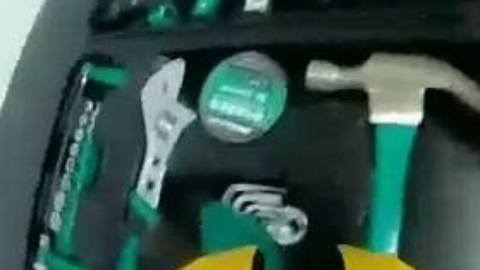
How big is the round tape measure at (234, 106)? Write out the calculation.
Actual span ≈ 5.5 cm
Opposite edges: (212, 135), (272, 60)
Apparent span = sqrt((272 - 212)^2 + (135 - 60)^2) = 96 px
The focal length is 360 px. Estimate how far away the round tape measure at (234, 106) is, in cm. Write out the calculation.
Distance = focal length * actual span / apparent span = 360 * 5.5 / 96 = 20.6 cm
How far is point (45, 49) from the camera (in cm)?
38.2
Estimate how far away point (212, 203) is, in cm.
18.9
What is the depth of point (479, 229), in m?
0.14
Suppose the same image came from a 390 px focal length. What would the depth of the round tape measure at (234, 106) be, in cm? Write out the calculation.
Distance = focal length * actual span / apparent span = 390 * 5.5 / 96 = 22.3 cm
